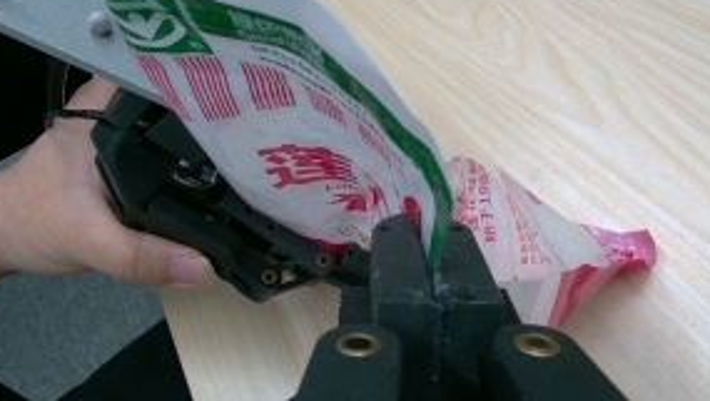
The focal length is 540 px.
Operator: Please estimate how far pixel x=287, y=339 lies from pixel x=90, y=252. Use inches. Round it.
Robot: 4 in
Operator: Please estimate how far pixel x=581, y=185 lies from pixel x=21, y=362. Use inches. Round it.
Robot: 47 in
Operator: Please estimate how far pixel x=71, y=302 lies from pixel x=444, y=252. Use inches. Round it.
Robot: 48 in
Operator: Pixel x=118, y=61: less than 7.1 in from camera? Reply YES or NO.
Robot: YES
Operator: If I'm looking through this camera, how far away is pixel x=90, y=252? Use inches. Round it.
Robot: 8 in
